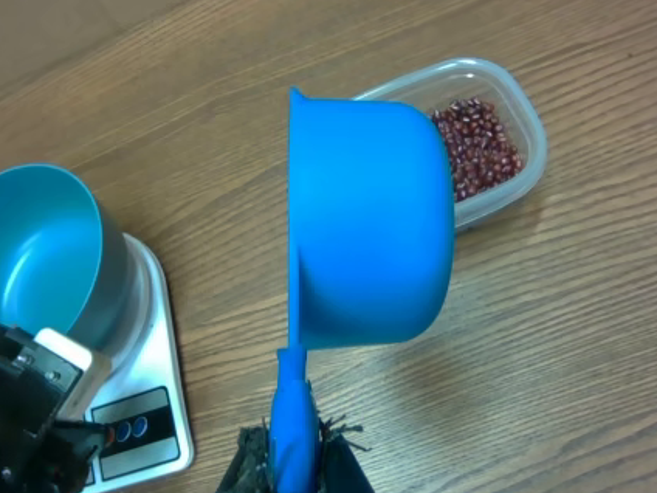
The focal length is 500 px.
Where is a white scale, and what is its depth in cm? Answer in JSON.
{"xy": [137, 406], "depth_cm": 38.5}
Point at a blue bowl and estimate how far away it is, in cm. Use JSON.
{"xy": [24, 265], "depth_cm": 43.0}
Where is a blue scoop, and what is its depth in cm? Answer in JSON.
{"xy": [399, 256], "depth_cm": 10.5}
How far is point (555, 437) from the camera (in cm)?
32.4
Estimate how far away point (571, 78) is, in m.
0.405
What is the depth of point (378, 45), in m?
0.467
